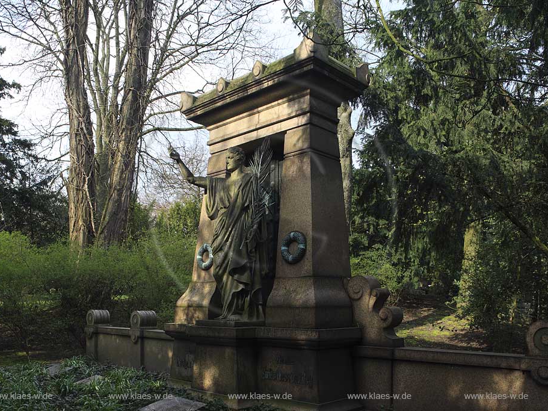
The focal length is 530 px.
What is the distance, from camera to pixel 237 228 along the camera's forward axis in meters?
6.64

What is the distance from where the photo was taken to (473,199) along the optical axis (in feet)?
40.1

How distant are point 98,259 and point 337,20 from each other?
913 centimetres

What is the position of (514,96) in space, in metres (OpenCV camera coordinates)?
(4.91, -2.22, 10.84)

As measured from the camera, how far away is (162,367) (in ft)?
26.8

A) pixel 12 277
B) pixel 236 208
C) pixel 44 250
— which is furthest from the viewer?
pixel 44 250

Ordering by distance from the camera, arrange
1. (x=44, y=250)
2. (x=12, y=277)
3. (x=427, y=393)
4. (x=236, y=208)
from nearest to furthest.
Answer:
(x=427, y=393) → (x=236, y=208) → (x=12, y=277) → (x=44, y=250)

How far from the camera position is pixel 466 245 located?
16640mm

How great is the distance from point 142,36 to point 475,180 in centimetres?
1094

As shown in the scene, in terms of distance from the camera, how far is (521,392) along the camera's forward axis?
192 inches

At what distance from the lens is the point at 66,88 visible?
53.2 feet

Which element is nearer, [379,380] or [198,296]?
[379,380]

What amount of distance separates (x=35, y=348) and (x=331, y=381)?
380 inches

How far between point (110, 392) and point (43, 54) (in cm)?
1359

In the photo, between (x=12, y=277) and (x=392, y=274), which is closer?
(x=12, y=277)

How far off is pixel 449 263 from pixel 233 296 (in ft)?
32.9

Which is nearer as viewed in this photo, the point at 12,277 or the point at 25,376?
the point at 25,376

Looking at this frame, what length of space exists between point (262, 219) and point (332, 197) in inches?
36.6

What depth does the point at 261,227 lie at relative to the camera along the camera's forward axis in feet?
21.8

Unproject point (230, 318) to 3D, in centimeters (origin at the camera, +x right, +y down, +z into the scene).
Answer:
(-53, 138, 642)

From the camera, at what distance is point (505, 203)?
433 inches

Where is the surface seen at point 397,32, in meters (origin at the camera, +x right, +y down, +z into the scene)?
(3.14, -4.41, 13.44)

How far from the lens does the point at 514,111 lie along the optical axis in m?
13.2
